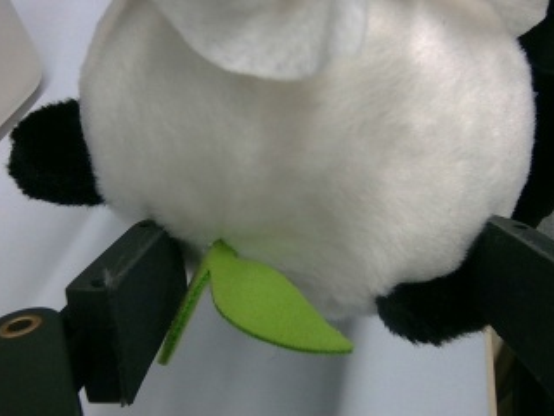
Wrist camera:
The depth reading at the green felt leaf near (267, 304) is 0.07 m.
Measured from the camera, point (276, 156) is 0.07 m away.
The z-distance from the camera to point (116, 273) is 0.07 m.
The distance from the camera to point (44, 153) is 0.08 m.
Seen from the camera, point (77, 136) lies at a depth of 0.09 m.
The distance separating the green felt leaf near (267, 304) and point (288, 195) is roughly 0.02 m.
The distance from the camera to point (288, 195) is 0.07 m.
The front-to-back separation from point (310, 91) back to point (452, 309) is 0.02 m.
